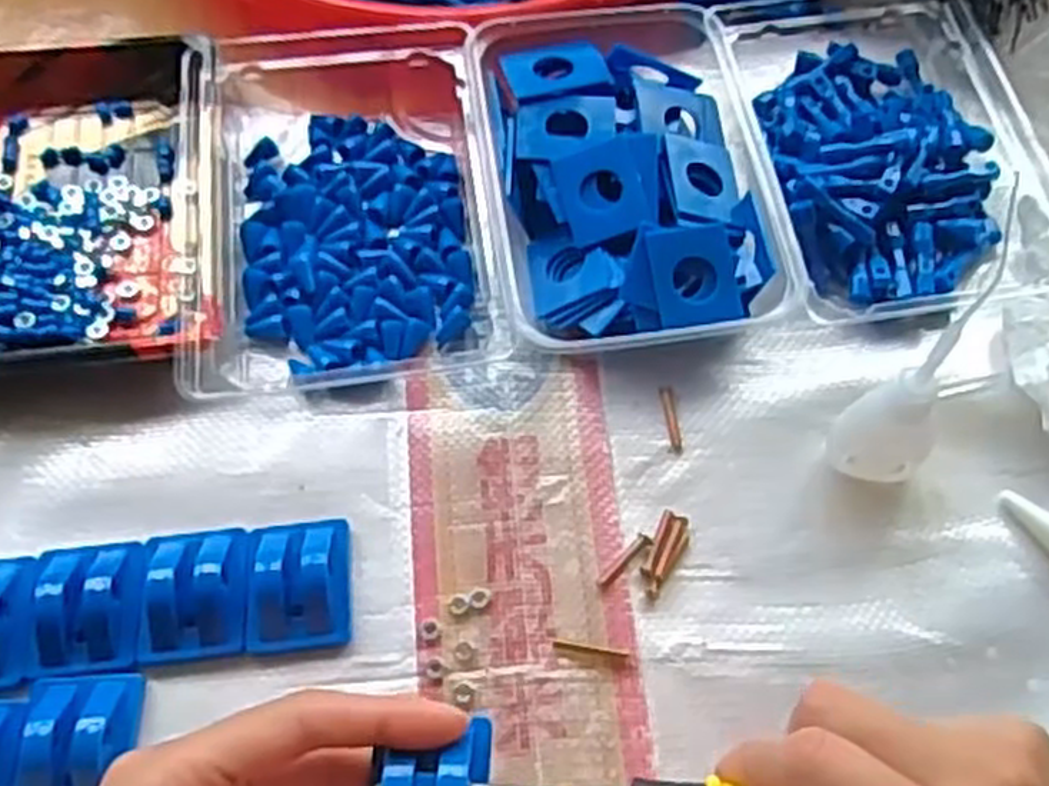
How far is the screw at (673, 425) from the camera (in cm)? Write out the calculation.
Edge pixels: (665, 386), (679, 455)
Real size ~ 2.7 cm
Size in pixels = sqrt((679 - 665)**2 + (455 - 386)**2) = 70 px
Focal length ~ 1060 px
Distance = focal length * real size / size in pixels = 1060 * 2.7 / 70 = 40.9 cm
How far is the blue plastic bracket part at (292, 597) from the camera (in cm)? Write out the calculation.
Edge pixels: (298, 523), (298, 654)
Real size ~ 4.4 cm
Size in pixels = 654 - 523 = 131 px
Distance = focal length * real size / size in pixels = 1060 * 4.4 / 131 = 35.6 cm
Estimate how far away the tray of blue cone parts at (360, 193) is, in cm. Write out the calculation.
Edge pixels: (338, 34), (338, 385)
Real size ~ 14.3 cm
Size in pixels = 385 - 34 = 351 px
Distance = focal length * real size / size in pixels = 1060 * 14.3 / 351 = 43.2 cm
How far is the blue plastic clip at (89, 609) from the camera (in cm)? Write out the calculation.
Edge pixels: (89, 546), (89, 673)
Real size ~ 4.2 cm
Size in pixels = 673 - 546 = 127 px
Distance = focal length * real size / size in pixels = 1060 * 4.2 / 127 = 35.1 cm
